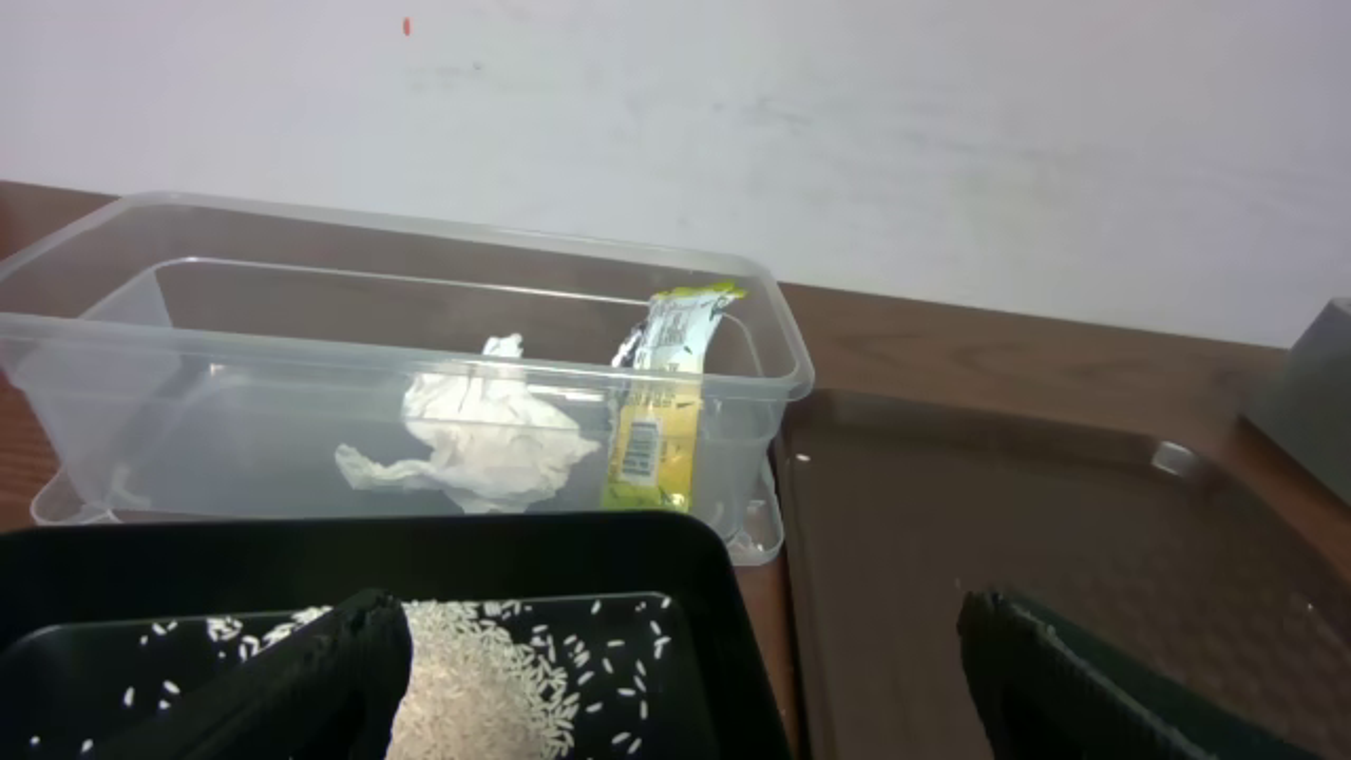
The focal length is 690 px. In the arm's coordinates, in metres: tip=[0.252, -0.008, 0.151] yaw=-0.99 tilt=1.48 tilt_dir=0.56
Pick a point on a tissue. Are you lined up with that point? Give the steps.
Tissue: pixel (509, 444)
Going straight down, the gripper lands: below the image
Error right in the image ~ -0.054 m
Error up in the image ~ 0.166 m
Image right, in the arm's axes = (cos(yaw), sin(yaw)) = (cos(-0.99), sin(-0.99)) = (0.549, -0.836)
Image up, in the arm's axes = (-sin(yaw), cos(yaw)) = (0.836, 0.549)
Move = error right * image right + error up * image up = -0.054 * (0.549, -0.836) + 0.166 * (0.836, 0.549) = (0.109, 0.136) m
Goal = tip + move = (0.252, -0.008) + (0.109, 0.136) = (0.361, 0.128) m
Length of the move = sqrt(0.109**2 + 0.136**2) = 0.174 m
Lined up (within 0.02 m)? 0.174 >= 0.02, so no
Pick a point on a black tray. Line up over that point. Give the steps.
Black tray: pixel (100, 581)
Going straight down, the gripper lands: below the image
Error right in the image ~ -0.191 m
Error up in the image ~ 0.110 m
Image right, in the arm's axes = (cos(yaw), sin(yaw)) = (cos(-0.99), sin(-0.99)) = (0.549, -0.836)
Image up, in the arm's axes = (-sin(yaw), cos(yaw)) = (0.836, 0.549)
Move = error right * image right + error up * image up = -0.191 * (0.549, -0.836) + 0.110 * (0.836, 0.549) = (-0.013, 0.220) m
Goal = tip + move = (0.252, -0.008) + (-0.013, 0.220) = (0.239, 0.212) m
Length of the move = sqrt((-0.013)**2 + 0.220**2) = 0.220 m
Lined up already (within 0.02 m)? 0.220 >= 0.02, so no
